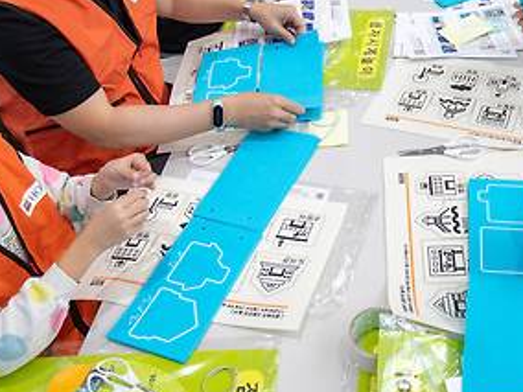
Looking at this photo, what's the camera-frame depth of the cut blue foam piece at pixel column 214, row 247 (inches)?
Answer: 39.3
